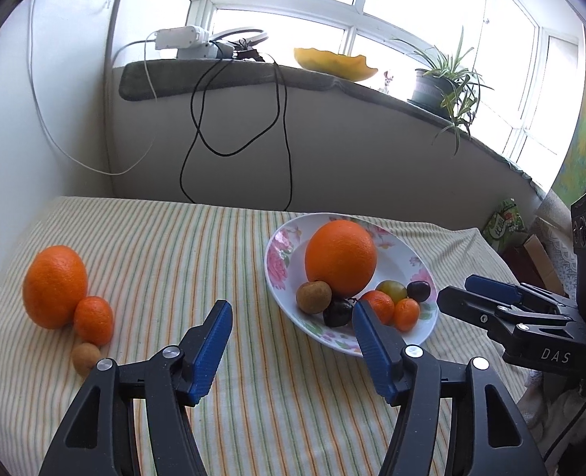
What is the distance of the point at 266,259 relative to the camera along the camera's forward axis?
0.665 feet

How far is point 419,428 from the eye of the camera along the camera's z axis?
40 mm

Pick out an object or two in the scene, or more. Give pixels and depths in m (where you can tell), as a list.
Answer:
- small kumquat (406, 314): 0.178 m
- flowered white plate (282, 291): 0.186 m
- mandarin (94, 321): 0.124 m
- small brown fruit (86, 358)
- potted plant (439, 83): 0.390 m
- yellow bowl (335, 63): 0.378 m

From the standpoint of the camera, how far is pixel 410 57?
0.915 metres

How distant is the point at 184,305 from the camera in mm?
185

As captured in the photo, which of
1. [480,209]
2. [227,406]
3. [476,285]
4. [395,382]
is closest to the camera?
[395,382]

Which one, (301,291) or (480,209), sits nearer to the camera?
(301,291)

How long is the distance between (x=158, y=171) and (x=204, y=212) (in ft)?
0.829

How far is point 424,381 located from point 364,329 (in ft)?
0.136

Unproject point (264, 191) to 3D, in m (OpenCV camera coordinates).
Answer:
(-0.061, -0.100, 0.512)

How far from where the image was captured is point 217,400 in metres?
0.132

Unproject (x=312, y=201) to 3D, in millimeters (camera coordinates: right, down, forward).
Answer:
(43, -84, 547)

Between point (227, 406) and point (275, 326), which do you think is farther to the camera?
point (275, 326)

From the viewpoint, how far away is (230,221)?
0.284 meters

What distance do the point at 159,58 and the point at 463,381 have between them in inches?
22.75

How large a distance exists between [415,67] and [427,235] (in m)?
1.196

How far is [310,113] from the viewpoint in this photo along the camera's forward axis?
1.361ft

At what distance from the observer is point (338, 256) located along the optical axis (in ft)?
0.607
